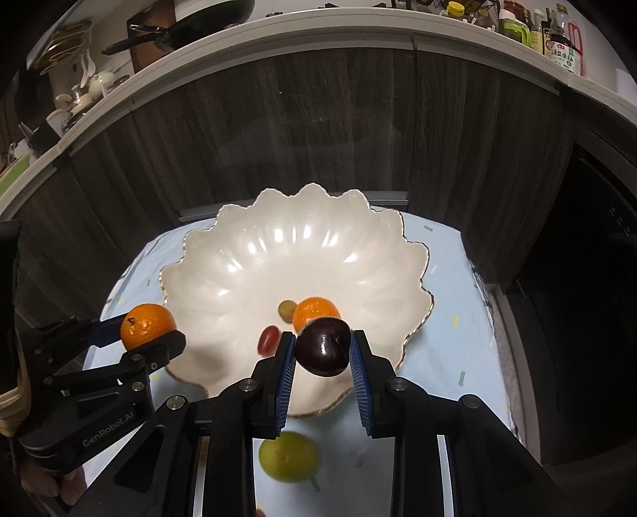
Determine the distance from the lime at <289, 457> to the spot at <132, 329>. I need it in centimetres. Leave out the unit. 14.3
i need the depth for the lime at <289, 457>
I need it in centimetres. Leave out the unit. 14.2
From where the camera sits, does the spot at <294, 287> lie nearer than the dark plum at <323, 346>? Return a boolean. false
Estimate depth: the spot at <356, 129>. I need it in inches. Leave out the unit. 15.7
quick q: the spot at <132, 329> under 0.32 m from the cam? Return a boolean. true
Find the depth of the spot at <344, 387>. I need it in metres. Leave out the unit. 0.171
